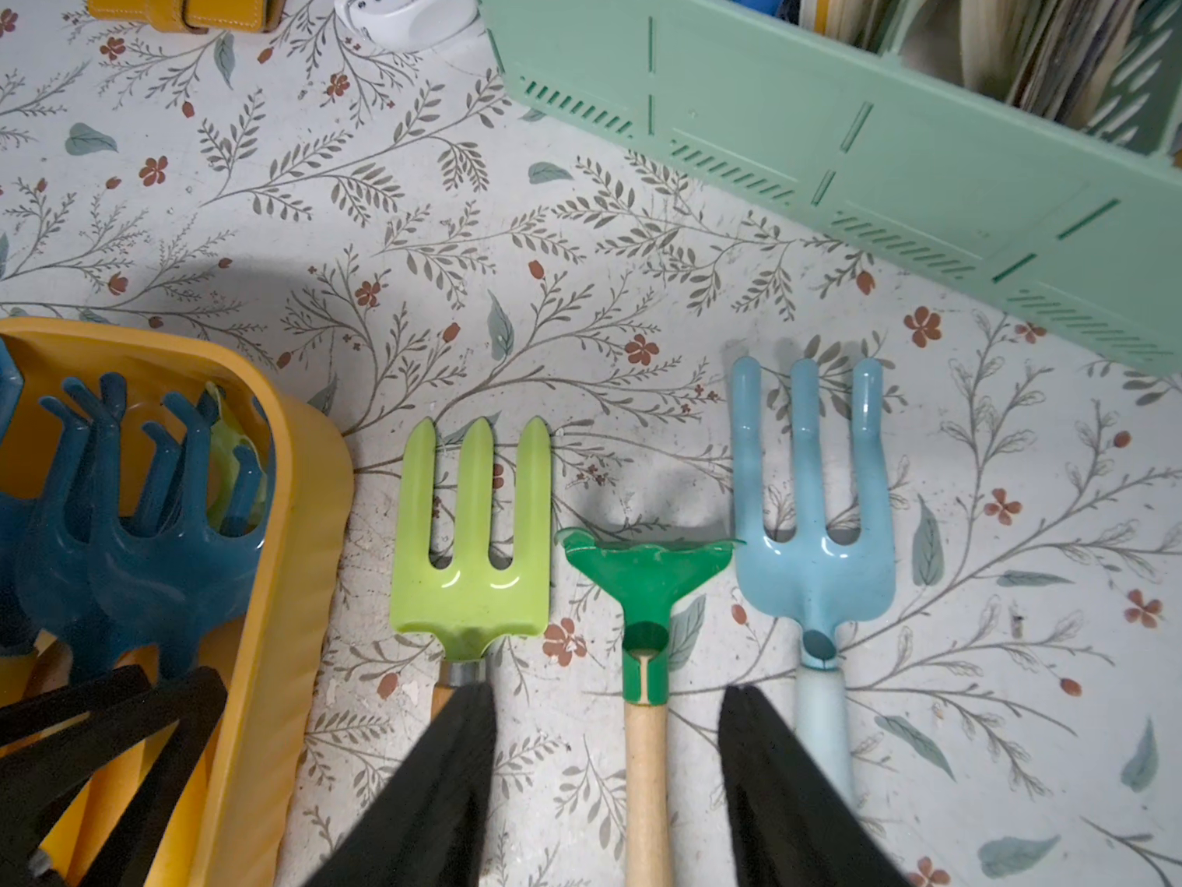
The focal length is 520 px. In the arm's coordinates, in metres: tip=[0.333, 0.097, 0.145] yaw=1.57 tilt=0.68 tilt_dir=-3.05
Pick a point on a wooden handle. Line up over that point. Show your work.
Wooden handle: pixel (647, 824)
Where the gripper would land: (639, 611)
Offset right in the picture ≈ 0.003 m
Offset up in the picture ≈ -0.071 m
Picture right, in the arm's axes = (cos(yaw), sin(yaw)) = (cos(1.57), sin(1.57)) = (0.001, 1.000)
Picture up, in the arm's axes = (-sin(yaw), cos(yaw)) = (-1.000, 0.001)
Move = offset right × picture right + offset up × picture up = 0.003 × (0.001, 1.000) + (-0.071) × (-1.000, 0.001) = (0.071, 0.003) m
Goal = tip + move = (0.333, 0.097) + (0.071, 0.003) = (0.404, 0.100) m
Length of the move = √(0.071² + 0.003²) = 0.071 m
Lined up before moving (within 0.02 m)? 0.071 ≥ 0.02, so no
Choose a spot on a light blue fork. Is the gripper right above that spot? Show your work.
Light blue fork: pixel (814, 581)
Where the gripper would land: (639, 611)
Offset right in the picture ≈ 0.074 m
Offset up in the picture ≈ 0.012 m
Picture right, in the arm's axes = (cos(yaw), sin(yaw)) = (cos(1.57), sin(1.57)) = (0.001, 1.000)
Picture up, in the arm's axes = (-sin(yaw), cos(yaw)) = (-1.000, 0.001)
Move = offset right × picture right + offset up × picture up = 0.074 × (0.001, 1.000) + 0.012 × (-1.000, 0.001) = (-0.012, 0.074) m
Goal = tip + move = (0.333, 0.097) + (-0.012, 0.074) = (0.321, 0.171) m
Length of the move = √((-0.012)² + 0.074²) = 0.075 m
Lined up (within 0.02 m)? 0.075 ≥ 0.02, so no
